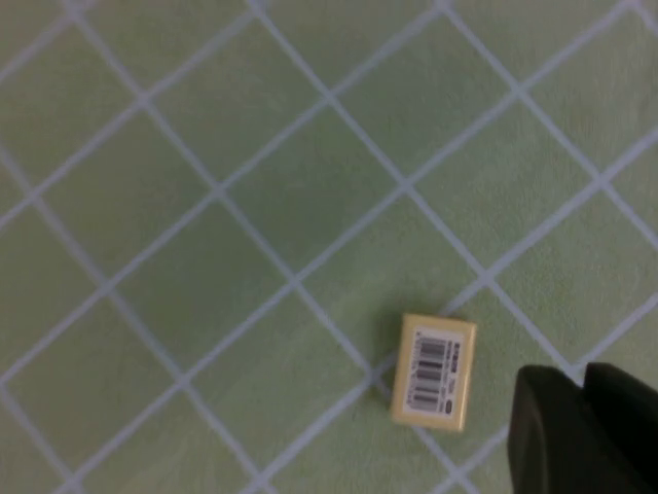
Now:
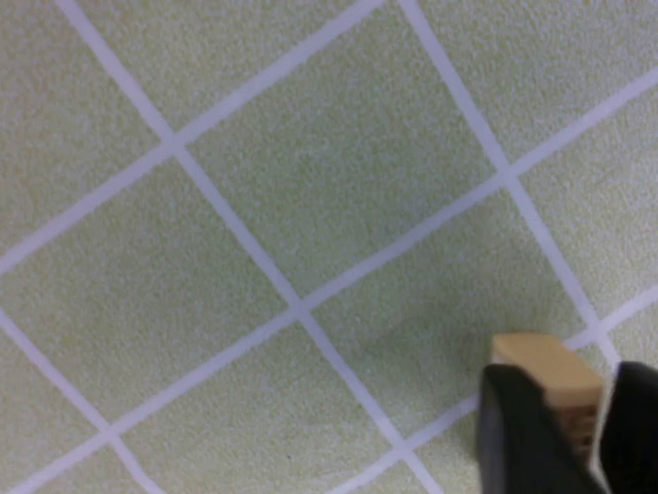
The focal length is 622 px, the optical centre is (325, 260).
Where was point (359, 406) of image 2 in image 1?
[341, 349]
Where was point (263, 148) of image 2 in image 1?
[267, 197]
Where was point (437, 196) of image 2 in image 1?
[366, 211]
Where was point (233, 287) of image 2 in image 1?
[257, 278]
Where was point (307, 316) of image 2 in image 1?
[302, 292]
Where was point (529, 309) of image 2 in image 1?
[435, 273]
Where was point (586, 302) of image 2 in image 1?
[469, 265]
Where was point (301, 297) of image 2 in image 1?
[297, 280]
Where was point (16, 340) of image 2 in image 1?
[136, 324]
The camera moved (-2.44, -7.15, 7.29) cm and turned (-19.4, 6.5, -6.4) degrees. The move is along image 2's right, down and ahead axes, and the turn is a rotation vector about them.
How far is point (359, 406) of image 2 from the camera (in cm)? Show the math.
Match in image 1: (341, 349)
Lens distortion: small
With the camera's turn undone = (341, 349) rotated by (19.4, -6.5, 6.4) degrees = (271, 134)
Disparity in y = 134 - 406 = -272 px
Pixels from centre = 134 - 260 = -126 px
Depth = (focal length * move down - pixels from centre * move ahead) / disparity = (622 * (-7.15) - (-126) * 7.29) / (-272) = (-4447.3 - (-918.54)) / (-272) = -3528.76 / (-272) = 13.0 cm
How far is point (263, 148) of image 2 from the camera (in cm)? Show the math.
Match in image 1: (267, 197)
Lens distortion: small
With the camera's turn undone = (267, 197) rotated by (19.4, -6.5, 6.4) degrees = (206, -47)
Disparity in y = -47 - 148 = -195 px
Pixels from centre = -47 - 260 = -307 px
Depth = (focal length * move down - pixels from centre * move ahead) / disparity = (622 * (-7.15) - (-307) * 7.29) / (-195) = (-4447.3 - (-2238.03)) / (-195) = -2209.27 / (-195) = 11.3 cm
